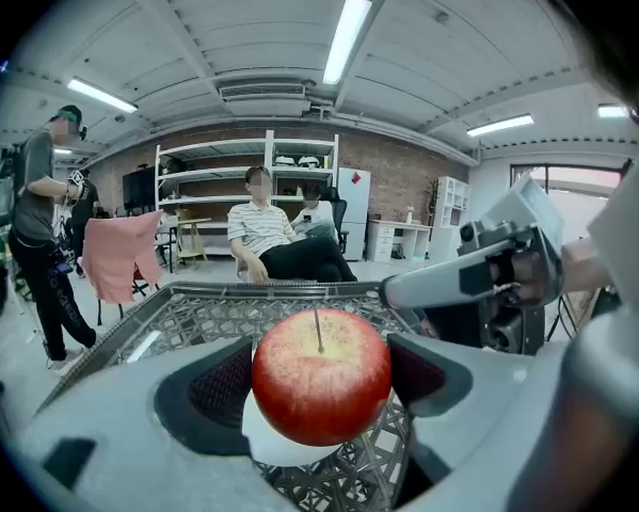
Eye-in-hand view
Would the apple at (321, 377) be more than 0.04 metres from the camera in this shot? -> Yes
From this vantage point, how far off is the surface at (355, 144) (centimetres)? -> Approx. 286.4 centimetres
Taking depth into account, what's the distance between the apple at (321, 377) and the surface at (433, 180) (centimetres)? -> Approx. 468.1 centimetres
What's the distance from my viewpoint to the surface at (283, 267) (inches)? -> Approx. 39.5 inches
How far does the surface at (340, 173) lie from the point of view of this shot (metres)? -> Approx. 2.413 metres
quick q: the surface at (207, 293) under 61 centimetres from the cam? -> Yes
